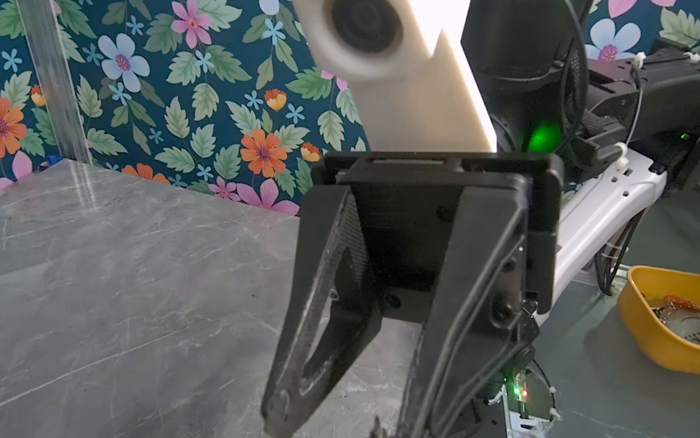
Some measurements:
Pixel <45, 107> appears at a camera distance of 765 mm.
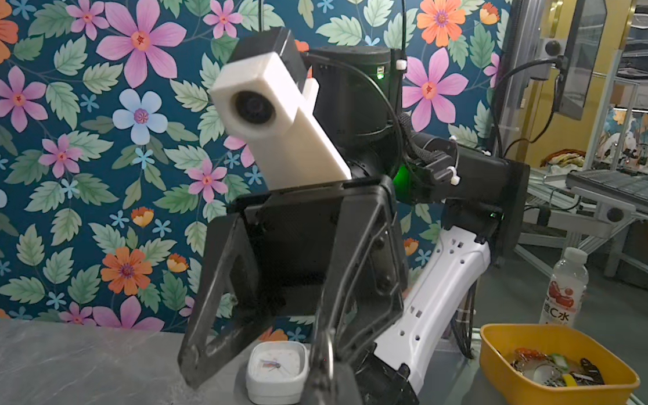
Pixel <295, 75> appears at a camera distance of 191 mm.
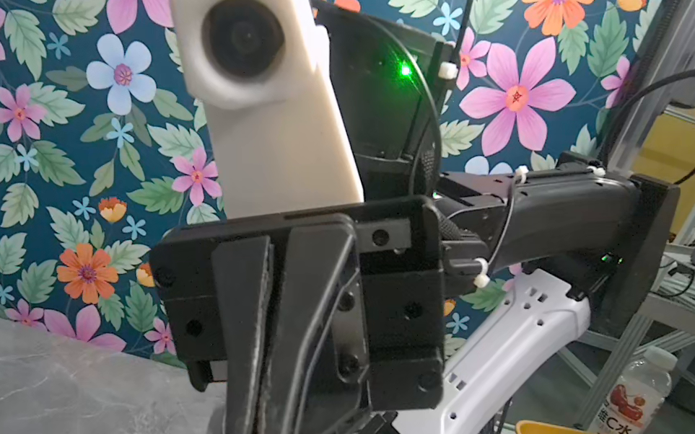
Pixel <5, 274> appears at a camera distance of 650 mm.
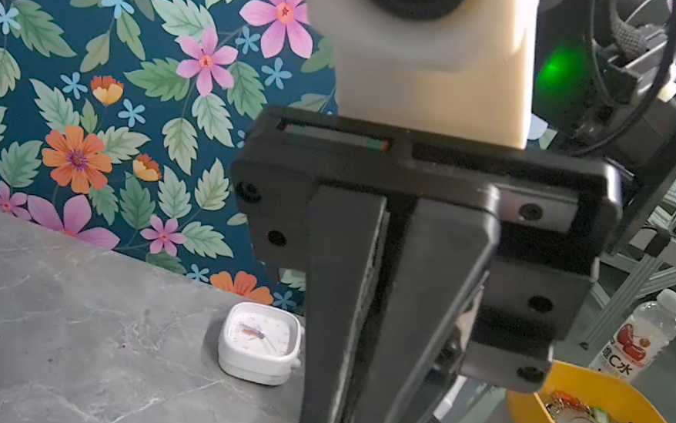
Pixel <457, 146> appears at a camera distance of 142 mm.
